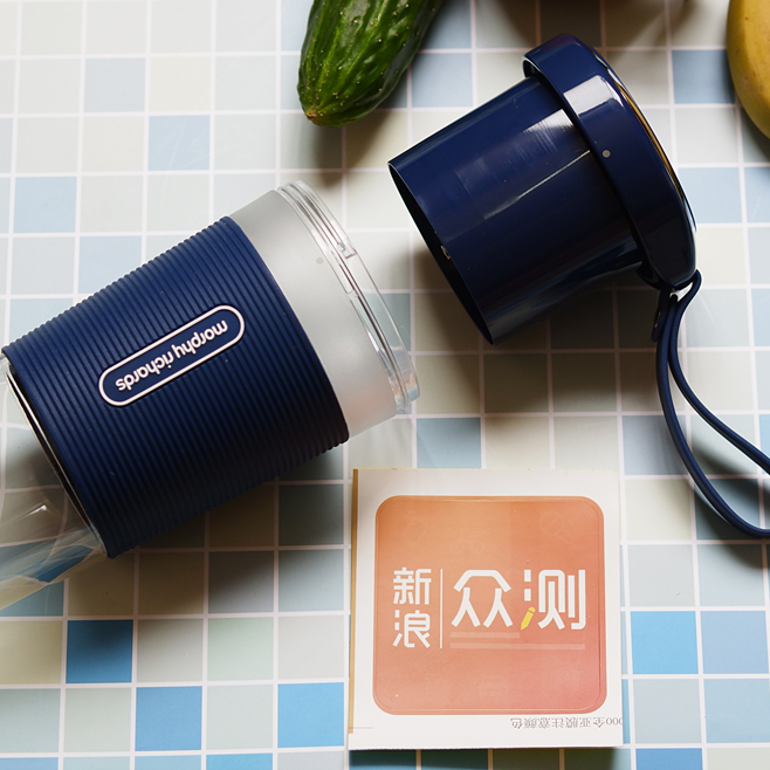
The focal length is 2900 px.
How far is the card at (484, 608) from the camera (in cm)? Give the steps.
Endpoints: (484, 470), (484, 749)
True size ≈ 9.0 cm
Size in the image = 749 - 470 = 279 px
Distance = focal length × true size / size in the image = 2900 × 9.0 / 279 = 93.5 cm
